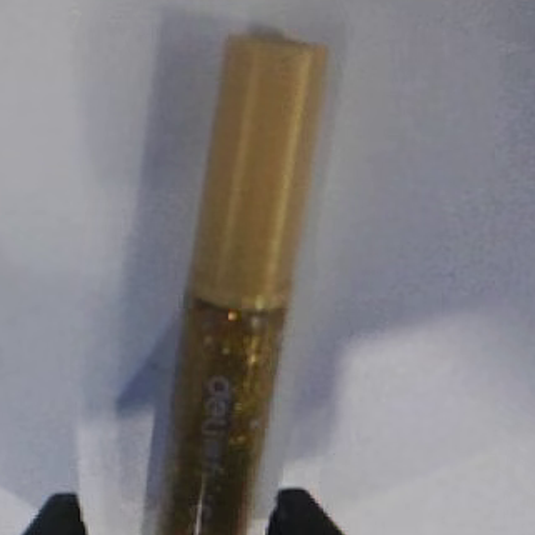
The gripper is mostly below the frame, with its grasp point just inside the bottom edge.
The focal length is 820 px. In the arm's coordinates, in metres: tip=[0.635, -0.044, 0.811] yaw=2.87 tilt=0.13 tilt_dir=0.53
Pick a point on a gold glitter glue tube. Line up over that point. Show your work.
Gold glitter glue tube: at (219, 474)
Spot straight below the gripper: (172, 501)
Gap right in the image ≈ 0.007 m
Gap up in the image ≈ 0.006 m
Image right, in the arm's axes = (cos(yaw), sin(yaw)) = (cos(2.87), sin(2.87)) = (-0.963, 0.268)
Image up, in the arm's axes = (-sin(yaw), cos(yaw)) = (-0.268, -0.963)
Move = gap right · image right + gap up · image up = 0.007 · (-0.963, 0.268) + 0.006 · (-0.268, -0.963) = (-0.008, -0.004) m
Target = tip + move = (0.635, -0.044) + (-0.008, -0.004) = (0.627, -0.048) m
Length of the move = √((-0.008)² + (-0.004)²) = 0.009 m
Already lined up (within 0.02 m)? 0.009 < 0.02, so yes
